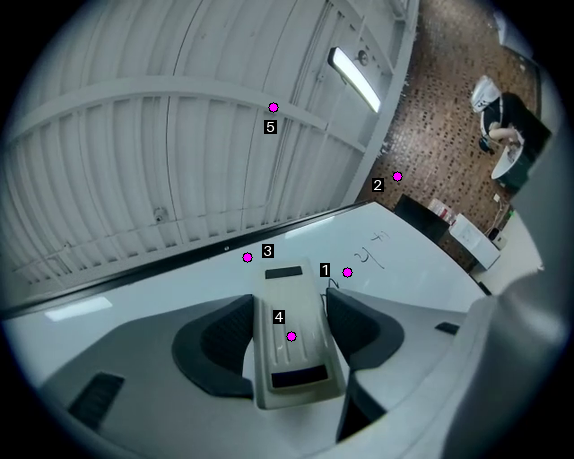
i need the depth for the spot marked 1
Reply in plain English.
The estimated depth of the spot marked 1 from the camera is 16.5 cm.
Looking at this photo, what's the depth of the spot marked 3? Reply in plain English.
The spot marked 3 is at a depth of 14.7 cm.
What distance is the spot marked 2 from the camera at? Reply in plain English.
Measured from the camera, the spot marked 2 is 182.1 cm away.
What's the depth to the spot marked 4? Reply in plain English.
Looking through the camera, the spot marked 4 is about 7.0 cm away.
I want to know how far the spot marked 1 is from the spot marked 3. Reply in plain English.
distance from the spot marked 1 to the spot marked 3 is roughly 12.7 cm
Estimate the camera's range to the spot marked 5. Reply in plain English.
Seen from the camera, the spot marked 5 lies at a depth of 88.5 cm.
